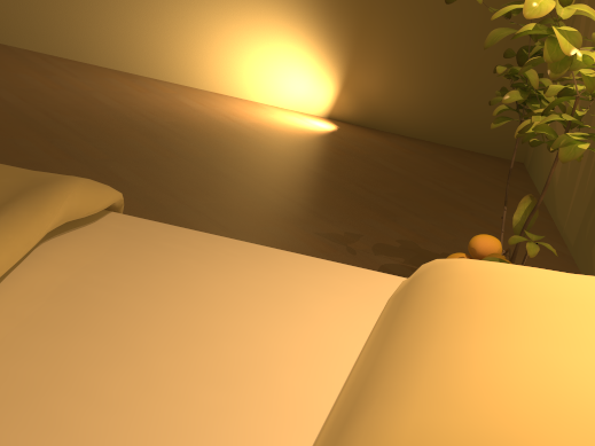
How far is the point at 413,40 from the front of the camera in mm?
4300

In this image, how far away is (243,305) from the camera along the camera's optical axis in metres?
1.40

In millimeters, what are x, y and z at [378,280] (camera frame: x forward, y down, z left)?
(1599, 89, -128)

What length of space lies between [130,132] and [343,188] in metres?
0.77

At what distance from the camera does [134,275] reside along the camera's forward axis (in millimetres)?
1423

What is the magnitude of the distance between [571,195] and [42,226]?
2.44 metres

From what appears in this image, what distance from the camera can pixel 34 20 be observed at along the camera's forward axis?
4417 mm

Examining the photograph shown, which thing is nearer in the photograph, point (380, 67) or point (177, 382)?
point (177, 382)

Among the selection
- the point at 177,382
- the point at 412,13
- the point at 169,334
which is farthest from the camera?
the point at 412,13

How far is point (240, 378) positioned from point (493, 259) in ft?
2.07

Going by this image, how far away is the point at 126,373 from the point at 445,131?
340 cm

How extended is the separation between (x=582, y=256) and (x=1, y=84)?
2182mm

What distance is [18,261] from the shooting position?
54.6 inches

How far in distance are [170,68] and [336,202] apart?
1.47m

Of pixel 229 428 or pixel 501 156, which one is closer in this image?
pixel 229 428

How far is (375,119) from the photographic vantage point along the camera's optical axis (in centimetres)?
442

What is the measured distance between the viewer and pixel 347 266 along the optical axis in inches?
64.2

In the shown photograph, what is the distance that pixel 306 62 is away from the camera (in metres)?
4.37

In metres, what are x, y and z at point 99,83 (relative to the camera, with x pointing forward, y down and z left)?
(4.15, -0.57, 0.81)

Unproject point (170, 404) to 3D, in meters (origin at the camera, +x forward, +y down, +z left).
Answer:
(1.12, 0.19, 0.14)

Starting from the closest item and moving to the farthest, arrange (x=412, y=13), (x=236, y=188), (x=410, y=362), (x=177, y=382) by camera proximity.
(x=410, y=362) → (x=177, y=382) → (x=236, y=188) → (x=412, y=13)

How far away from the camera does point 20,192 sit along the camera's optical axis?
1.49 m
